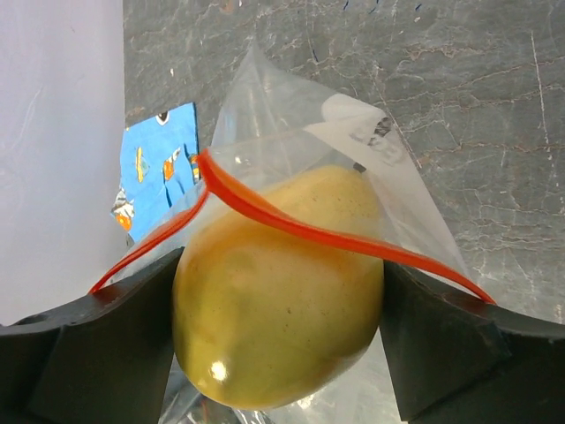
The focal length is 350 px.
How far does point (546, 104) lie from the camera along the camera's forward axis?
185mm

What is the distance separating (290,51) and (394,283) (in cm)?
25.0

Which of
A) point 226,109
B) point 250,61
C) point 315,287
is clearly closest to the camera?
point 315,287

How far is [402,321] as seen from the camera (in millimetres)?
109

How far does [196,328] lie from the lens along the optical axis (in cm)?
9.9

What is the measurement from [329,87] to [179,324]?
0.756 ft

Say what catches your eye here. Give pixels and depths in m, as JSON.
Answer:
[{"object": "lemon", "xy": [266, 354], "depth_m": 0.093}, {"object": "bag", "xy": [266, 98], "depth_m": 0.324}]

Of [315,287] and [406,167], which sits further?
[406,167]

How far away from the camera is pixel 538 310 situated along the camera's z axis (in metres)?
0.199

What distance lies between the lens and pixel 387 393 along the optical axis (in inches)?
10.89

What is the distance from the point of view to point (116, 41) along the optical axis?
21.39 inches

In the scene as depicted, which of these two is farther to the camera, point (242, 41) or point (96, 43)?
point (96, 43)

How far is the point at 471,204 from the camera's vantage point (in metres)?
0.217

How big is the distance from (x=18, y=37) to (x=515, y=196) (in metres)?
0.642

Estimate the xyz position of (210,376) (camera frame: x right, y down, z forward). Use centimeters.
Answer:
(-2.1, 4.7, 9.8)

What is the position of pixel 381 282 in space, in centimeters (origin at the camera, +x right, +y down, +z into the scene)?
(3.4, 2.3, 11.6)

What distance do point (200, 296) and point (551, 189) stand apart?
0.646 feet

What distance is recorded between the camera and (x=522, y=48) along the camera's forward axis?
18.9 cm
